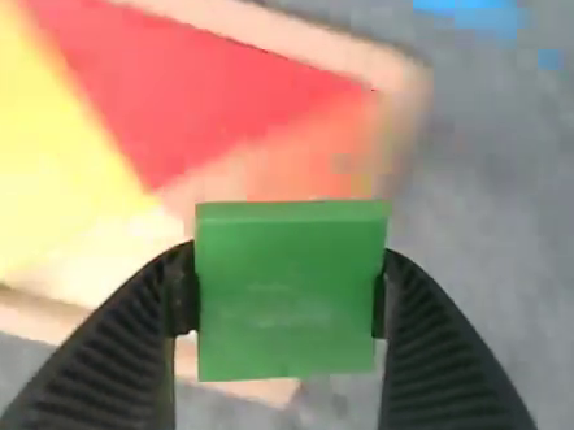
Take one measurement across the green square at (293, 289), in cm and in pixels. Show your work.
Actual span ≈ 3.9 cm
Opposite edges: (291, 201), (295, 376)
Span in pixels = sqrt((295 - 291)^2 + (376 - 201)^2) = 175 px
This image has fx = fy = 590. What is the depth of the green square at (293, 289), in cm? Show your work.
Depth = focal length * actual span / span in pixels = 590 * 3.9 / 175 = 13.1 cm
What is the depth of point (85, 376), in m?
0.090
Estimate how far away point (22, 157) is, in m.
0.176
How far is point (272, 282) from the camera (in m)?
0.123
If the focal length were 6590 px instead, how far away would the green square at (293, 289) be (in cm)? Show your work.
Depth = focal length * actual span / span in pixels = 6590 * 3.9 / 175 = 146.9 cm
